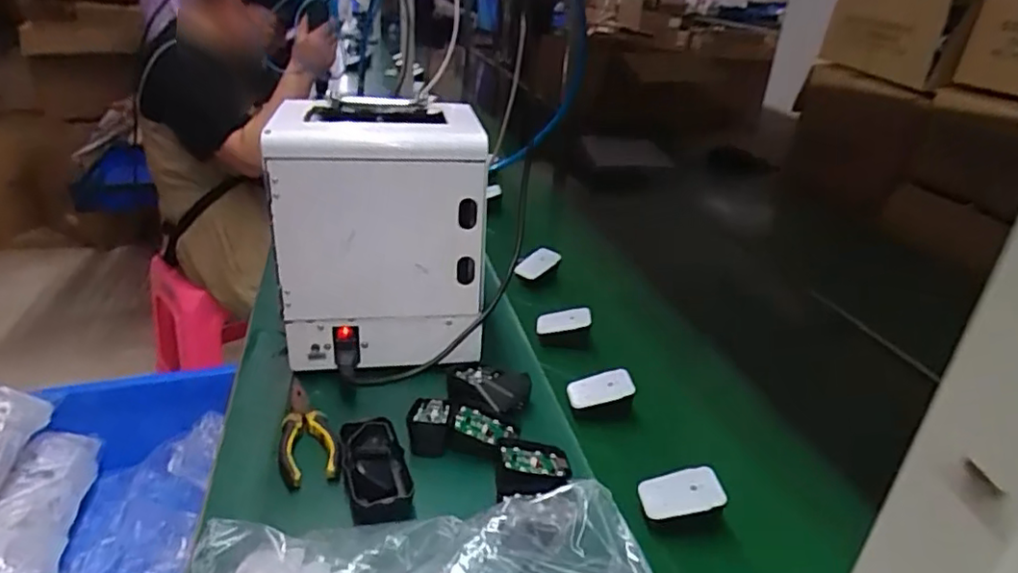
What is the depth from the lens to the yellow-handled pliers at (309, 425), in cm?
61.5
